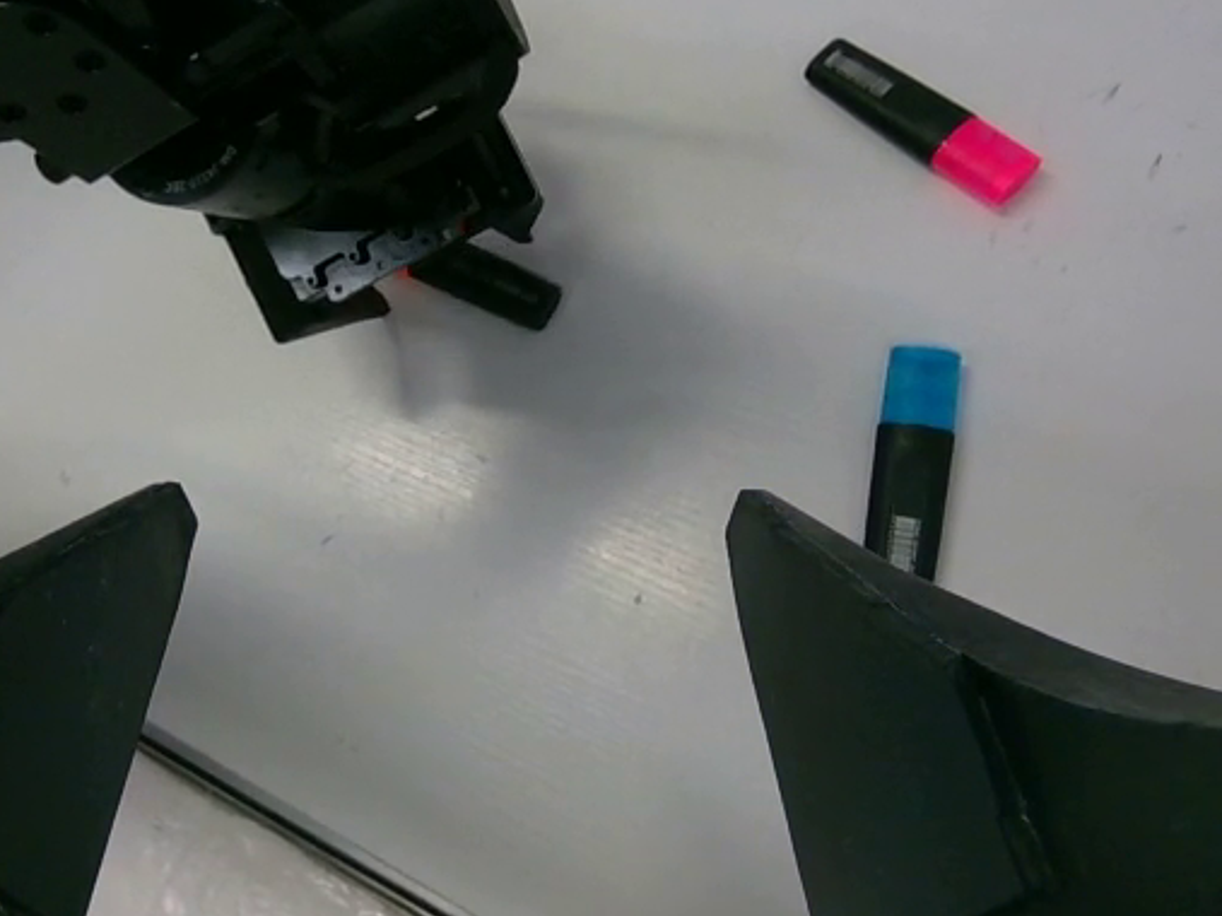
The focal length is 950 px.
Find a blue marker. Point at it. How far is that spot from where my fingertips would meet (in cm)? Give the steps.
Where the fingertips would meet: at (454, 510), depth ≈ 14.9 cm
Blue marker: at (912, 468), depth ≈ 34.9 cm
Forward = object depth − fingertip depth = 34.9 − 14.9 = 20.0 cm
Right of the fingertips ≈ 16.2 cm
Down from the fingertips ≈ 1.1 cm
Total distance = √(forward² + right² + down²) = √(20.0² + 16.2² + 1.1²) = 25.8 cm
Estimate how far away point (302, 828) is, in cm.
39.9
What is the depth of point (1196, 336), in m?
0.34
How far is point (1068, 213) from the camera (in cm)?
37.3
